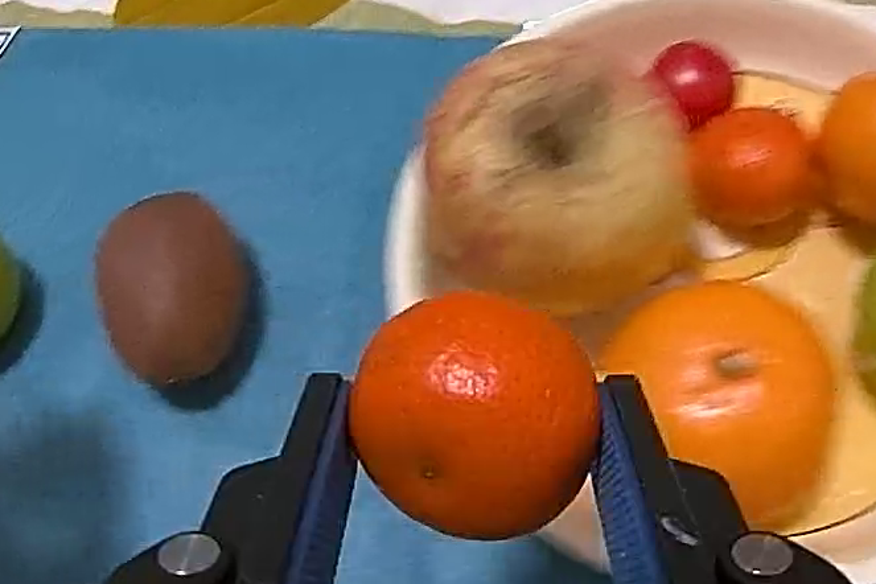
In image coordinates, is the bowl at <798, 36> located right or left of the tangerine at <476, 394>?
Right
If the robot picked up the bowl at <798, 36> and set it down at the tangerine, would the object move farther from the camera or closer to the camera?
Closer
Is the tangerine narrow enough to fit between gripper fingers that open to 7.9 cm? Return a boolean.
True
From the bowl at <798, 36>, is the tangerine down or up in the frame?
Down
